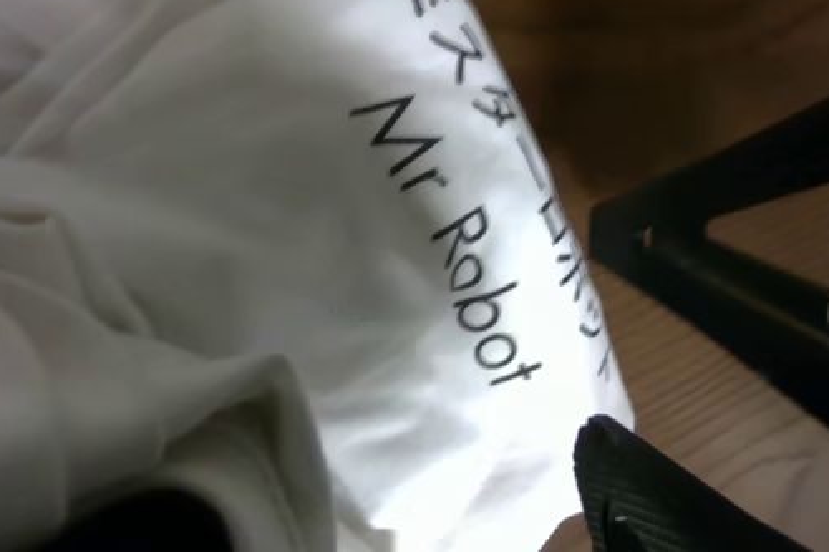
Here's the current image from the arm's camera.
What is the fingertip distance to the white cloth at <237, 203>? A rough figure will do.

The white cloth at <237, 203> sits 7 cm from the gripper's fingertips.

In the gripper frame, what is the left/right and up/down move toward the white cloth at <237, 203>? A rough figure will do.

The alignment correction needed for the white cloth at <237, 203> in the gripper frame is 4 cm to the left and 3 cm up.

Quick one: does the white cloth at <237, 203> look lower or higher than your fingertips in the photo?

The white cloth at <237, 203> is higher in the photo.

